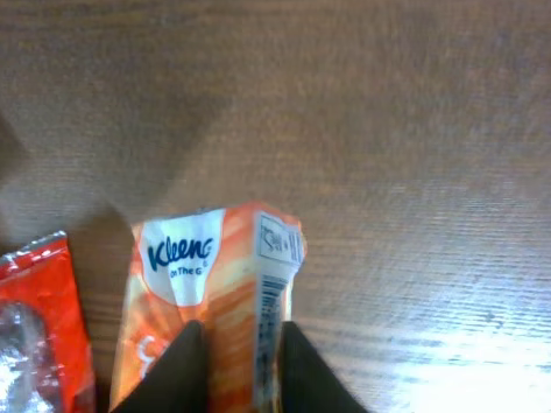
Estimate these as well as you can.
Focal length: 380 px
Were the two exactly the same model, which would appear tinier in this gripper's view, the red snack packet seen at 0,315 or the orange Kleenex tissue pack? the red snack packet
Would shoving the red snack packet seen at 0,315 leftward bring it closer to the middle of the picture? no
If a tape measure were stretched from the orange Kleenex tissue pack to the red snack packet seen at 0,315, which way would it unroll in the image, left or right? left
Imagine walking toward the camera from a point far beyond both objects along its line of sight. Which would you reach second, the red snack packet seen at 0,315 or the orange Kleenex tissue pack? the orange Kleenex tissue pack
